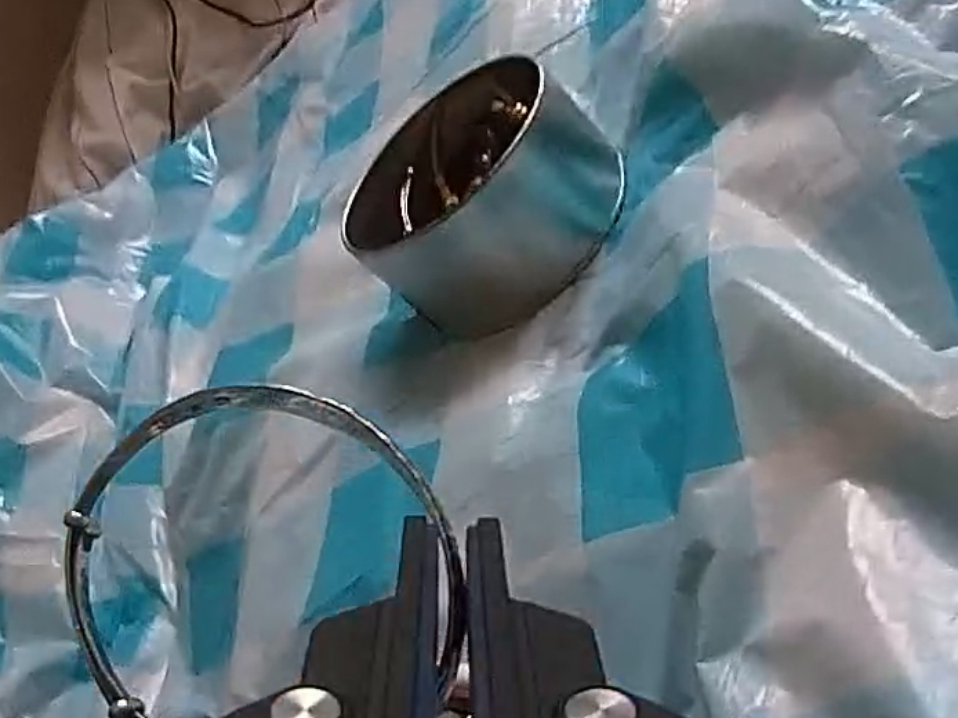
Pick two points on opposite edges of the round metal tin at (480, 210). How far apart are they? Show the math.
True size ≈ 9.2 cm
Endpoints: (395, 296), (580, 111)
Apparent size = √((580 − 395)² + (296 − 111)²) = 262 px
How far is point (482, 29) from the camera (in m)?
0.44
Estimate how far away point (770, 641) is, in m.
0.14
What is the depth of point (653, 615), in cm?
17.5
